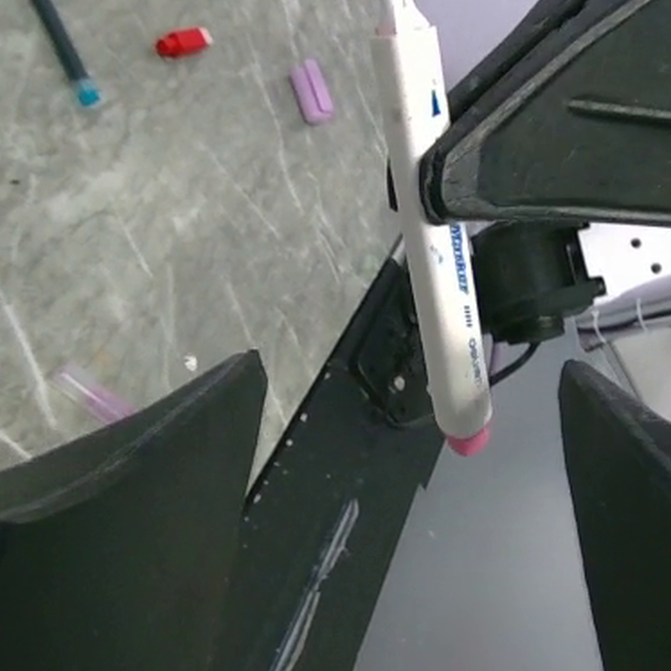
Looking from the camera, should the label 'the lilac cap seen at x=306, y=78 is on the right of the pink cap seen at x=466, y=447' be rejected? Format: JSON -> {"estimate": "yes"}
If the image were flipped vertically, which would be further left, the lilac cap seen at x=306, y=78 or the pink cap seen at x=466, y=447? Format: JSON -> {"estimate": "the lilac cap"}
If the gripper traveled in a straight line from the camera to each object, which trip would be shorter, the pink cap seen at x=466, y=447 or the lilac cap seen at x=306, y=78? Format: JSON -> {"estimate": "the pink cap"}
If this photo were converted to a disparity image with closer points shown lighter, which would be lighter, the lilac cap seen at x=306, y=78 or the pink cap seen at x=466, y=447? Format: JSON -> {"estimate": "the pink cap"}
